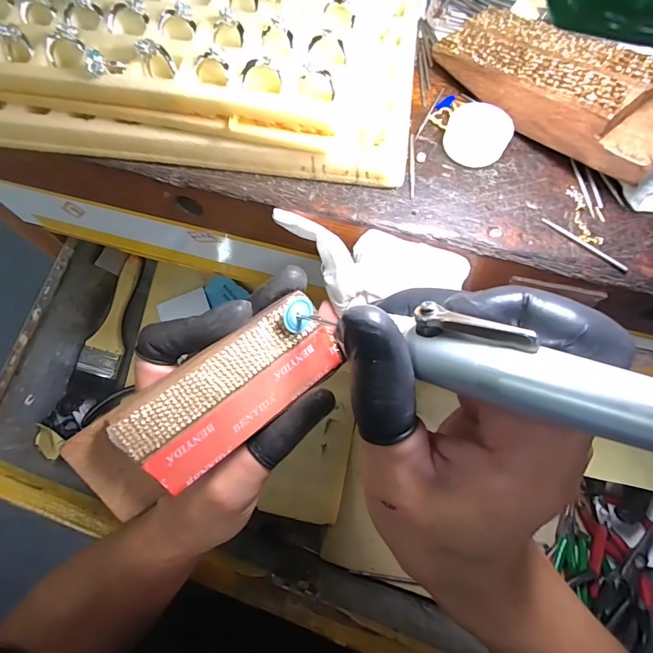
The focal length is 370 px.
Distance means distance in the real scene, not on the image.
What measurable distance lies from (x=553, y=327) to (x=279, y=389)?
120 millimetres

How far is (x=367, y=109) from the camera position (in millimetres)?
199

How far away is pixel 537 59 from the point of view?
0.19m

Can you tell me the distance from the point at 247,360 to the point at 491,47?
205 millimetres

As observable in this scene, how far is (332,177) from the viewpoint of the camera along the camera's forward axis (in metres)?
0.20

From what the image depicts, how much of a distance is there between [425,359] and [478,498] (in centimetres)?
4.7

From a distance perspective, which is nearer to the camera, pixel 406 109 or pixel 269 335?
pixel 269 335

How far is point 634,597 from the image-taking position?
12.67 inches

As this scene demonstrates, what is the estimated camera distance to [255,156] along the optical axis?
19.2cm

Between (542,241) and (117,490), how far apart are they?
0.766 feet

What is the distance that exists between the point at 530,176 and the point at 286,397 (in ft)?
0.56

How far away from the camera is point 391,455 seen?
0.13 metres

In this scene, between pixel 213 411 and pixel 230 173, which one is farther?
pixel 230 173

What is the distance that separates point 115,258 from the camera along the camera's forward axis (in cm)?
44.2

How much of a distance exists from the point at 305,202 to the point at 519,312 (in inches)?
4.85

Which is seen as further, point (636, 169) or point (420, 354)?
point (636, 169)

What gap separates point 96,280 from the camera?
0.42m

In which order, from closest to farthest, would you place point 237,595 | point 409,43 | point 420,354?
point 420,354
point 409,43
point 237,595

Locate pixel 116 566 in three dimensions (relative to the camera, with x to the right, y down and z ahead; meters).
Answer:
(-0.133, 0.152, 0.237)

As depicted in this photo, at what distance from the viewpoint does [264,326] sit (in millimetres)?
180

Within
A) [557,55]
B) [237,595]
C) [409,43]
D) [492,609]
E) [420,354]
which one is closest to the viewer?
[420,354]

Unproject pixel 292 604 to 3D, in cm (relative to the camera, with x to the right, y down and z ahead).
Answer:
(-2.7, 22.2, 29.9)

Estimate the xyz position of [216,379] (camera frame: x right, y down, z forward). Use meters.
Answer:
(-0.051, 0.025, 0.172)
